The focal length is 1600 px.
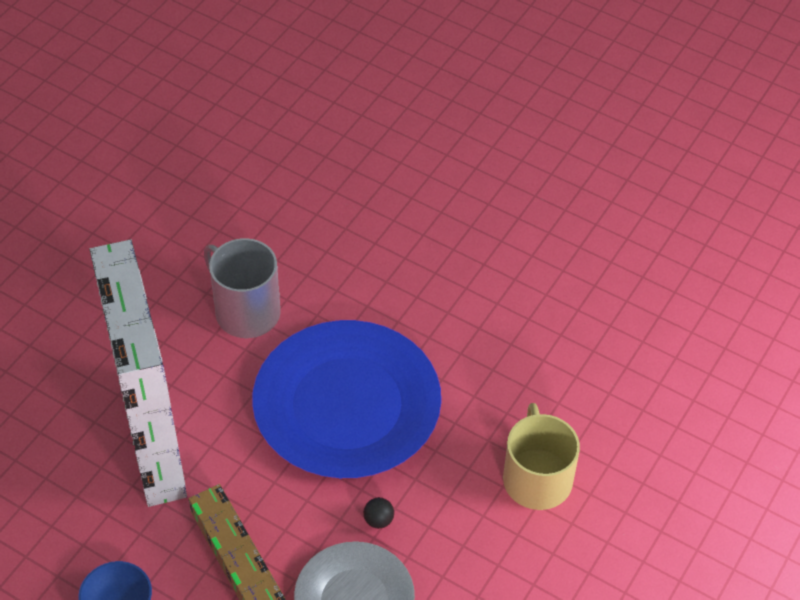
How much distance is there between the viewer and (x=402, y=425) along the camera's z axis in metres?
2.13

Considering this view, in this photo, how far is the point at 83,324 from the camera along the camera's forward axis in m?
2.23

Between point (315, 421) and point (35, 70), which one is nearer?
point (315, 421)

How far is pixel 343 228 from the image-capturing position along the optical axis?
92.07 inches

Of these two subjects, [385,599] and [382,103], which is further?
[382,103]

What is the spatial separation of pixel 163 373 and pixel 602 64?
103.4 cm

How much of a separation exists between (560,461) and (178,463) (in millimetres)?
498

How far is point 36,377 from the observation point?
217.4cm

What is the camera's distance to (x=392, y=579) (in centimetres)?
199.0

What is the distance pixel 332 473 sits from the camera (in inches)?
81.48

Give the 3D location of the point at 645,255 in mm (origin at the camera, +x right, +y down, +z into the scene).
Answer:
(355, -64, 2317)

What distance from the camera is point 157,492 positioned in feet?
6.68

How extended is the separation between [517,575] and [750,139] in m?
0.84

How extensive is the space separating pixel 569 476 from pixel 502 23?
2.911 ft

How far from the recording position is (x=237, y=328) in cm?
220.2

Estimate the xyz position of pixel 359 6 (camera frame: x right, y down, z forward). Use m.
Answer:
(-0.066, -0.480, 2.620)

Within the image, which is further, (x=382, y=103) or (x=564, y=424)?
(x=382, y=103)
